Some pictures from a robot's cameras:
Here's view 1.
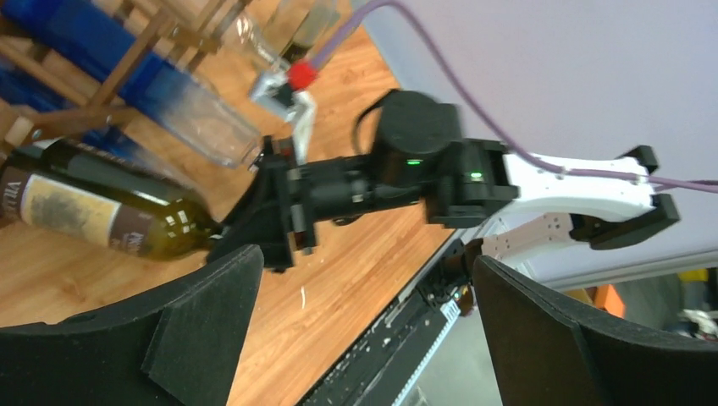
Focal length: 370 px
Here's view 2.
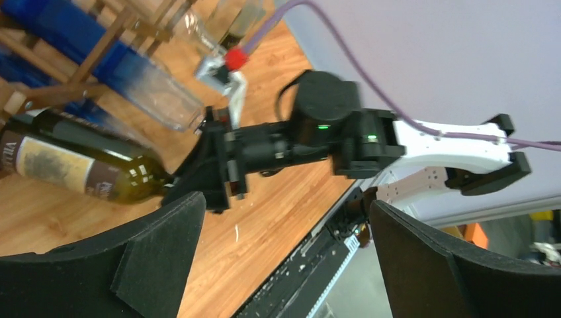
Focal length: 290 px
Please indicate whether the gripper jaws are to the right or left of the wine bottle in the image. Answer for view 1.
Right.
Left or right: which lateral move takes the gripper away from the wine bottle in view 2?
Right.
